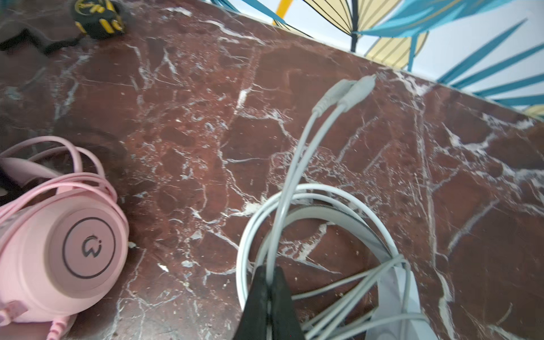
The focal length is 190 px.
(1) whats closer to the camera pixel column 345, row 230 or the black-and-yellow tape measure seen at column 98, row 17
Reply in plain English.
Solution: In the comparison between pixel column 345, row 230 and the black-and-yellow tape measure seen at column 98, row 17, the closer to the camera is pixel column 345, row 230.
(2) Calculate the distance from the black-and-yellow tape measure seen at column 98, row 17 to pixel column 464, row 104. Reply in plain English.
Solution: The distance from the black-and-yellow tape measure seen at column 98, row 17 to pixel column 464, row 104 is 24.4 inches.
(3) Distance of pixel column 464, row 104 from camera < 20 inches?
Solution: yes
